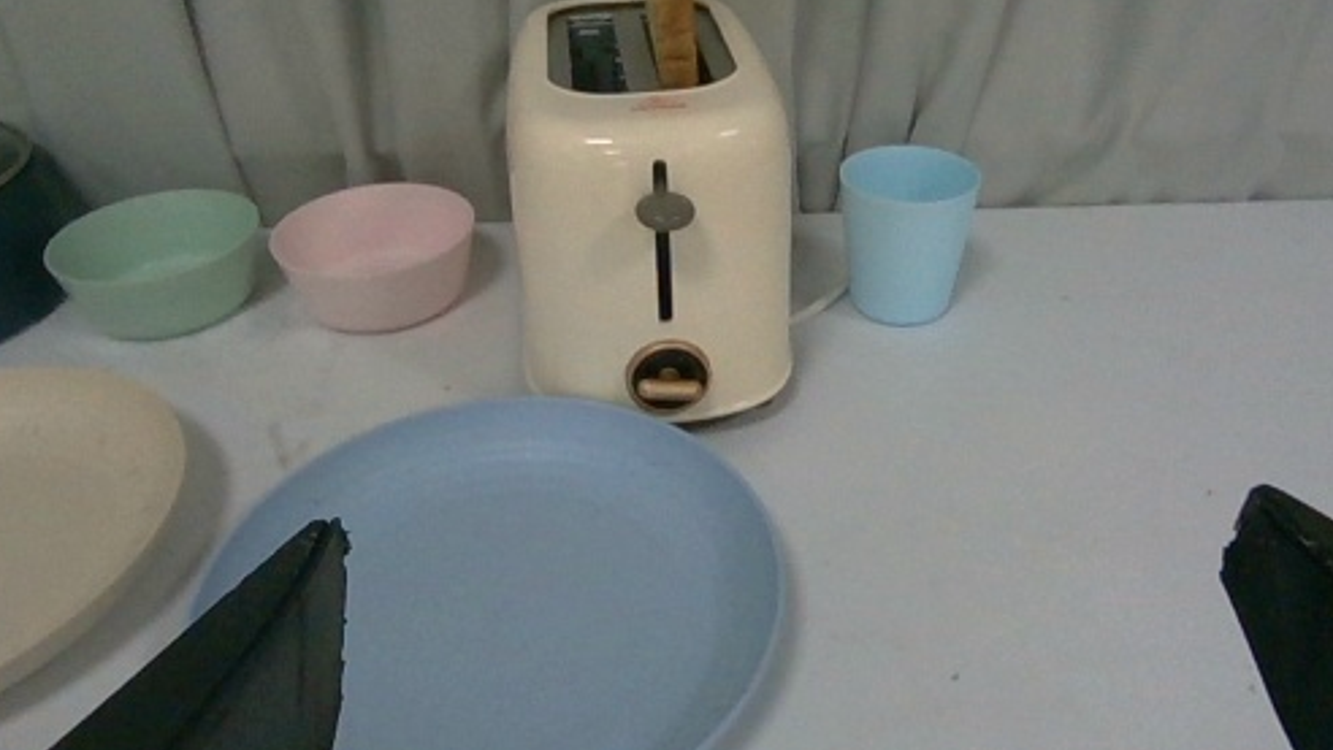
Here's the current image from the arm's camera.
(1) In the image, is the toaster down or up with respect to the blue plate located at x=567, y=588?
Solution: Up.
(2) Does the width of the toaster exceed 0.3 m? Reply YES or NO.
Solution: NO.
